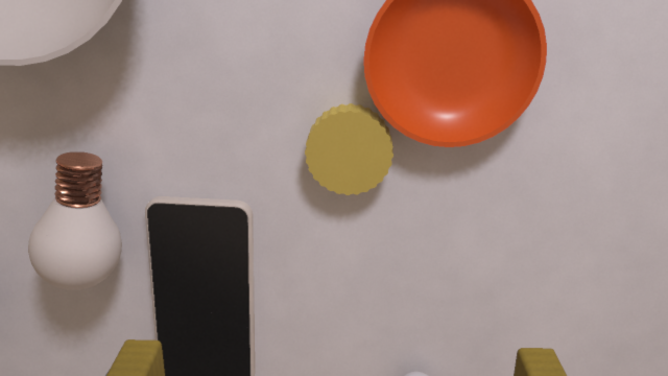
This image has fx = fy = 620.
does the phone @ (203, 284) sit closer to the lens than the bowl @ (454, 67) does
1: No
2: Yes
1
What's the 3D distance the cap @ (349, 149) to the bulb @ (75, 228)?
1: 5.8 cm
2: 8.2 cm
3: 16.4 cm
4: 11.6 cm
3
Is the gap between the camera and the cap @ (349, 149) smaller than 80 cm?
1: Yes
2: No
1
